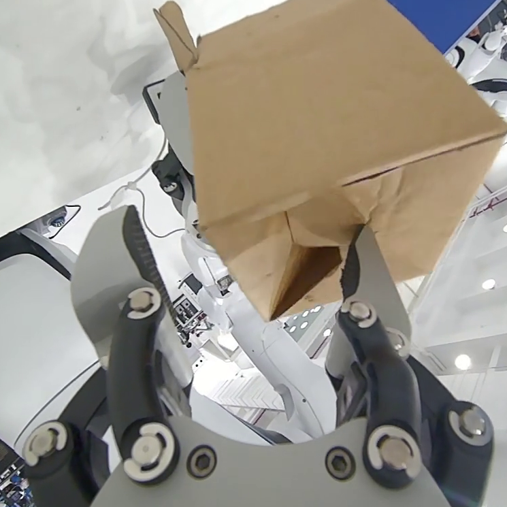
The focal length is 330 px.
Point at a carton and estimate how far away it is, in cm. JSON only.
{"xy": [337, 139], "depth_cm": 10.5}
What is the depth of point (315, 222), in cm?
11.7
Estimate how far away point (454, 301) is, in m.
6.857
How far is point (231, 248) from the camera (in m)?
0.112
